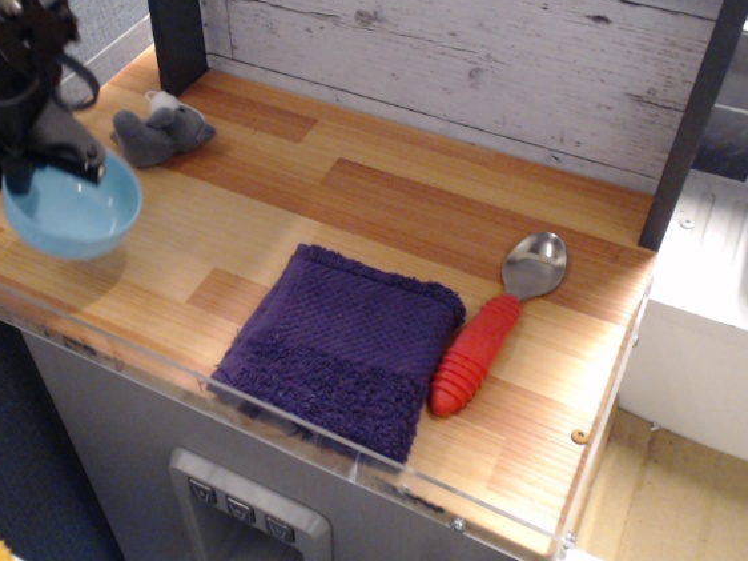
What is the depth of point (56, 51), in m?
0.35
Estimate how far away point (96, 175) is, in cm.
41.7
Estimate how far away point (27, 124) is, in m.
0.39
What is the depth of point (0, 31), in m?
0.30
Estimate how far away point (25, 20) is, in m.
0.31
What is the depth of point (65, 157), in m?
0.41
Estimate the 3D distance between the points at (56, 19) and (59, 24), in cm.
0.5
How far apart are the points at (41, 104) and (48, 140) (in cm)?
1.9
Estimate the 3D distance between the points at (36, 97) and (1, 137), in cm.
2.7
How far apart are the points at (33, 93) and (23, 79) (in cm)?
2.5
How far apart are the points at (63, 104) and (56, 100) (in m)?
0.004
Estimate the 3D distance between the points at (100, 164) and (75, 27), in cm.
8.6
